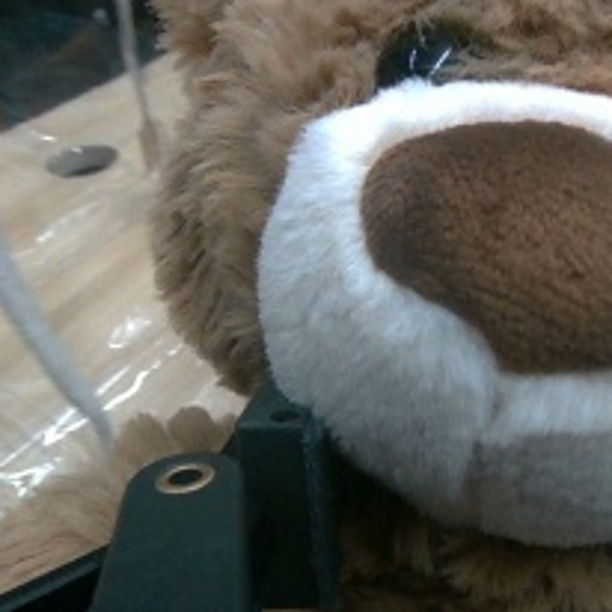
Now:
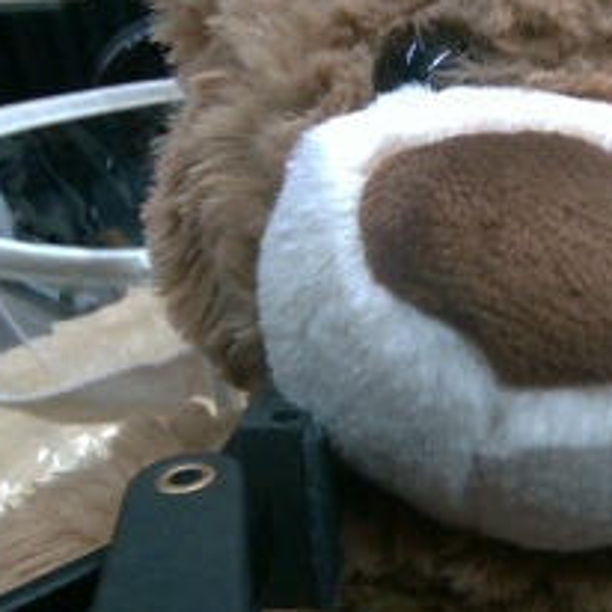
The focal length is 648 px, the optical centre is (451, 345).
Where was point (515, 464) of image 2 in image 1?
moved
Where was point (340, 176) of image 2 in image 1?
moved
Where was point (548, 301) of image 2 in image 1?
moved
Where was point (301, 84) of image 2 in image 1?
moved
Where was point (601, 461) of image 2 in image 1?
moved
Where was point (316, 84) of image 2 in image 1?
moved
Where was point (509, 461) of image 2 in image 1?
moved
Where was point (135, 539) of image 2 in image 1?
on the gripper
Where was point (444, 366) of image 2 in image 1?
moved
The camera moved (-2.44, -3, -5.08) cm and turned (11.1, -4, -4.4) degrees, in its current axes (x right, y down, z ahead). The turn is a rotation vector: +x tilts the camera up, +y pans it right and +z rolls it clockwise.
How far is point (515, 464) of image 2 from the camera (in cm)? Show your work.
Same point in image 1: it moved, so can't triangulate
Estimated depth ~ 6.9 cm
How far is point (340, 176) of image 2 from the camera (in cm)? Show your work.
Same point in image 1: it moved, so can't triangulate
Estimated depth ~ 7.3 cm
